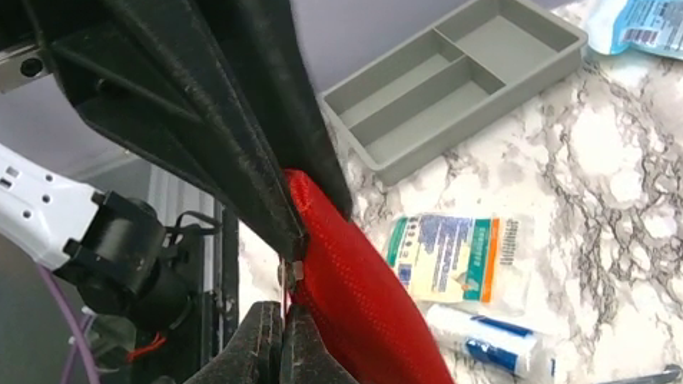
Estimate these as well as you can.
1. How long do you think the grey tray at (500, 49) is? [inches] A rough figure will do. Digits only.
9
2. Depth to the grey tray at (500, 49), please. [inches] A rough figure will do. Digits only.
23
